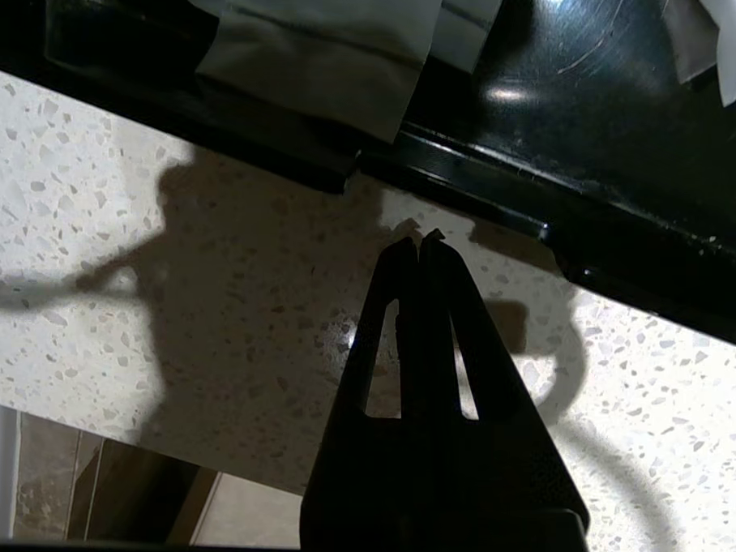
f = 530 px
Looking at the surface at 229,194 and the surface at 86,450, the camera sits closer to the surface at 229,194.
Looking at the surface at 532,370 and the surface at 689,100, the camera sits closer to the surface at 689,100.
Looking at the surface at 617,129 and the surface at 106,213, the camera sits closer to the surface at 617,129.
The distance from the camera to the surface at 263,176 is 14.0 centimetres.
